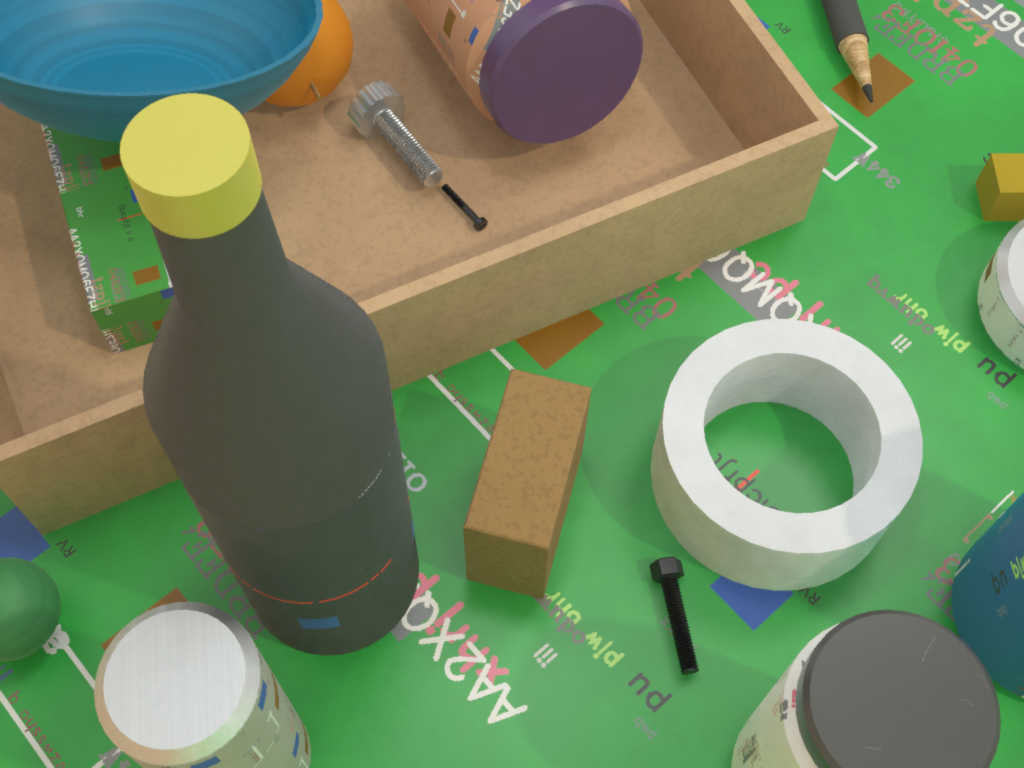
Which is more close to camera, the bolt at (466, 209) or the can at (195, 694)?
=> The can
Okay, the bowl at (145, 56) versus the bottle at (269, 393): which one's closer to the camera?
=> The bottle
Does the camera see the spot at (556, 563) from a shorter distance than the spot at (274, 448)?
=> Nope
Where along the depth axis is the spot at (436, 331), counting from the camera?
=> ~57.6 cm
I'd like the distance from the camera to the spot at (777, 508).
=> ~57.8 cm
